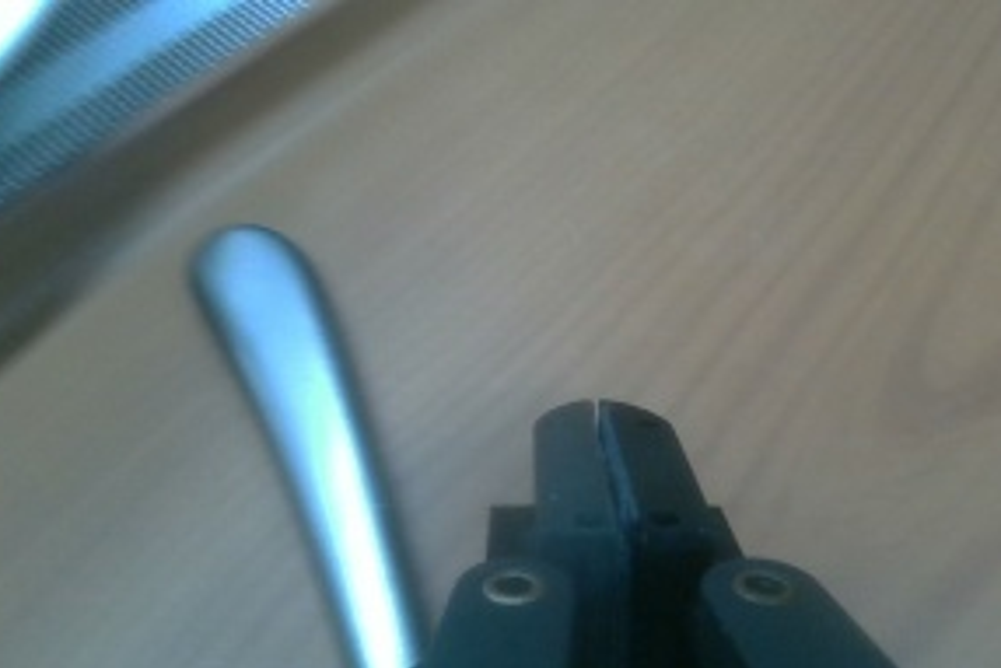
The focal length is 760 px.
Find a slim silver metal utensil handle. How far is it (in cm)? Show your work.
Position in the image: (306, 449)
Edges: (281, 468), (369, 432)
Apparent size = √((369 − 281)² + (468 − 432)²) = 95 px
Actual size ≈ 1.4 cm
Depth = focal length × actual size / apparent size = 760 × 1.4 / 95 = 11.2 cm
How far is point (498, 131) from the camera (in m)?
0.141
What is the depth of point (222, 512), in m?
0.109
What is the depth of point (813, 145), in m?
0.148
